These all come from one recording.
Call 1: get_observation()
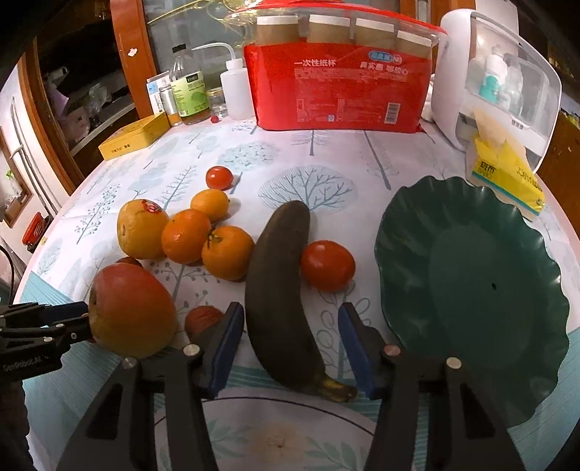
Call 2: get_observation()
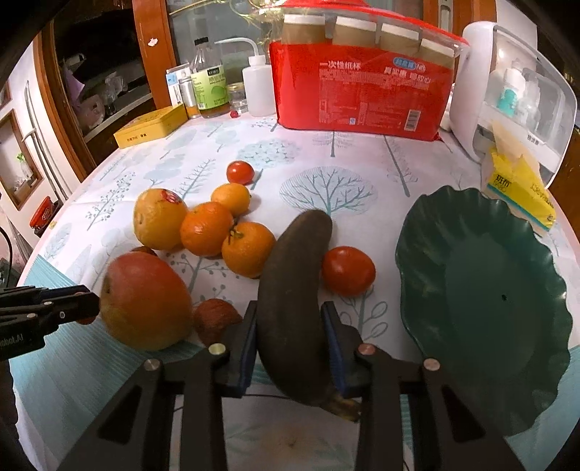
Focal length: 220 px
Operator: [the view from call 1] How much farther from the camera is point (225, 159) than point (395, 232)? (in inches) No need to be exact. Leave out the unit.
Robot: 5
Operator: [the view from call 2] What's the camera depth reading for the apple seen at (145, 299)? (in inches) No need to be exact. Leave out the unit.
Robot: 4
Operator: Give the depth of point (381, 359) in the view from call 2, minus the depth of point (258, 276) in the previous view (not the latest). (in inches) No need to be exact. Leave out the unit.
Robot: -2
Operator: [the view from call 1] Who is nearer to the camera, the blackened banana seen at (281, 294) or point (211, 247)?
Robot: blackened banana seen at (281, 294)
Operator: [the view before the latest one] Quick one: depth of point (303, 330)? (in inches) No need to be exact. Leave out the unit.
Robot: 4
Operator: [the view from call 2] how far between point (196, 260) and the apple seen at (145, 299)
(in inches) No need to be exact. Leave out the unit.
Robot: 3
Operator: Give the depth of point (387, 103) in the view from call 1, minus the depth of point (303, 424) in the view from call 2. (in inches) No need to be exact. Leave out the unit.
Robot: 6
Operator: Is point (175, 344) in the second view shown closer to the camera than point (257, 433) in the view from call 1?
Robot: Nope
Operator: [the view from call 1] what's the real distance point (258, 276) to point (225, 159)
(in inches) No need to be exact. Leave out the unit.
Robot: 8
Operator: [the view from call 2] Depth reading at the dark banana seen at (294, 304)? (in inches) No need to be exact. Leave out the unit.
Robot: 4
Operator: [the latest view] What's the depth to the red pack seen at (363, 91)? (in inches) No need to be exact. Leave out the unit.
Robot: 9
